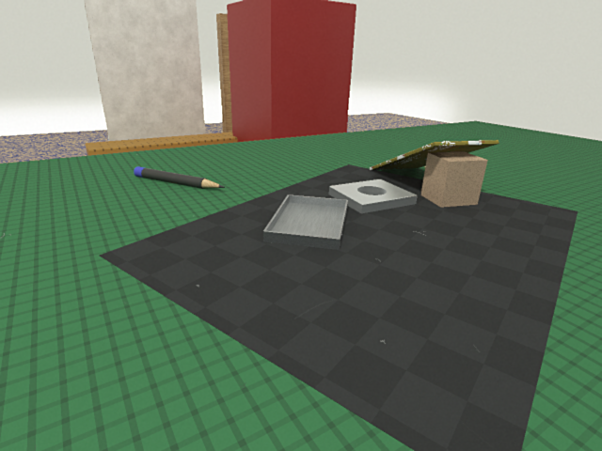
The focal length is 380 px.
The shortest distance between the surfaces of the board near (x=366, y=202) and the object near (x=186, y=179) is 118 mm.
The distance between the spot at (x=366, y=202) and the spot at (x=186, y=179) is 209 mm.
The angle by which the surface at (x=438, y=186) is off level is 90 deg.
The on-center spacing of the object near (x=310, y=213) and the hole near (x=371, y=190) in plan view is 101 mm.
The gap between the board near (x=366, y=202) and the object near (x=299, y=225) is 5 mm.
